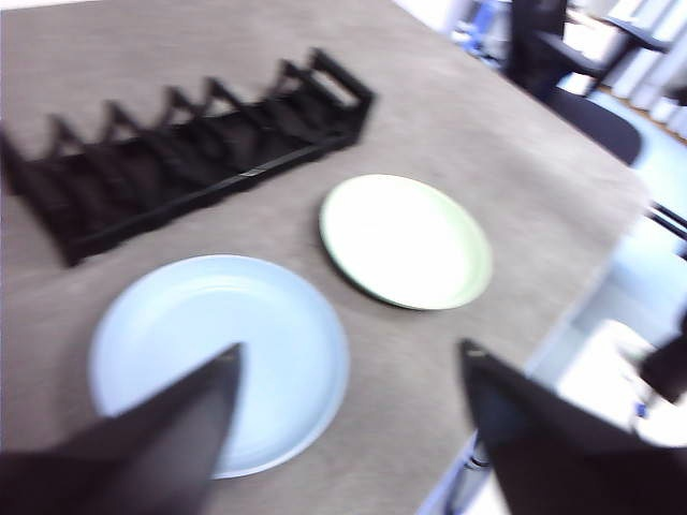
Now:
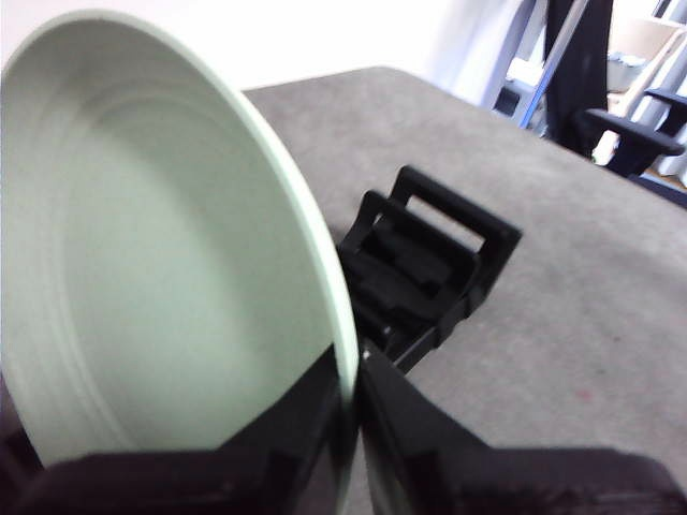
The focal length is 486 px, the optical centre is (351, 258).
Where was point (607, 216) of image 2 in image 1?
[479, 107]
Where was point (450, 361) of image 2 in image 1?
[323, 169]
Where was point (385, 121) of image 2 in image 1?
[330, 20]
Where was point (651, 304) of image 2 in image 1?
[478, 161]
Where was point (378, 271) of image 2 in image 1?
[288, 114]
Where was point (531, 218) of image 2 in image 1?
[418, 101]
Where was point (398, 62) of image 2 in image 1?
out of view
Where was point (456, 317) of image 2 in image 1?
[334, 146]
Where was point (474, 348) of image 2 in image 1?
[342, 165]
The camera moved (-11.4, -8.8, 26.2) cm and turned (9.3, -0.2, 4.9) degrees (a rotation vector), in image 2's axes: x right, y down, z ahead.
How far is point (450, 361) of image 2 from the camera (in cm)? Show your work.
Match in image 1: (323, 169)
Lens distortion: small
Corrected for the turn = (323, 169) rotated by (-9.3, 0.2, -4.9) degrees = (321, 251)
Parallax in x = 321 - 450 = -129 px
Pixels from centre = 321 - 351 = -30 px
Depth = (focal length * move right - pixels from centre * move ahead) / parallax = (486 * (-11.4) - (-30) * 26.2) / (-129) = (-5540.4 - (-786)) / (-129) = -4754.4 / (-129) = 36.9 cm
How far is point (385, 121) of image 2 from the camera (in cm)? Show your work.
Match in image 1: (330, 20)
Lens distortion: small
Corrected for the turn = (330, 20) rotated by (-9.3, 0.2, -4.9) degrees = (317, 114)
Parallax in x = 317 - 385 = -68 px
Pixels from centre = 317 - 351 = -34 px
Depth = (focal length * move right - pixels from centre * move ahead) / parallax = (486 * (-11.4) - (-34) * 26.2) / (-68) = (-5540.4 - (-890.8)) / (-68) = -4649.6 / (-68) = 68.4 cm
